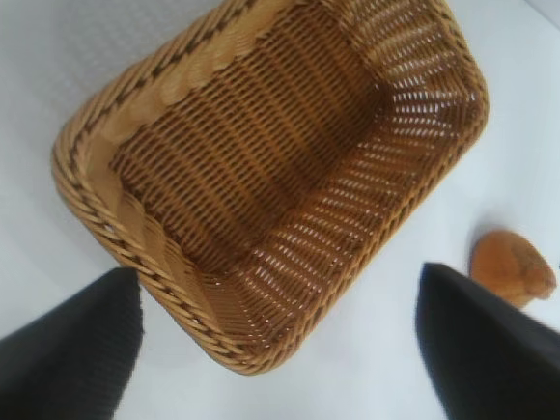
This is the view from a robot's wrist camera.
1. Report the depth value at point [167, 110].
13.4 inches.
2. Can you tell how far point [250, 239] is from the camera?
15.0 inches.
3. Along the camera's viewing axis, how much farther is point [375, 163] than point [114, 327]?
11.6 inches.
4. what is distance of point [255, 166] to the camera
14.9 inches.
5. Let me know the depth of point [37, 202].
12.6 inches.
6. What's the distance from my viewpoint to point [295, 32]?
15.0 inches.
7. Please compute the straight-line distance between point [114, 327] and point [37, 202].
9.8 inches.
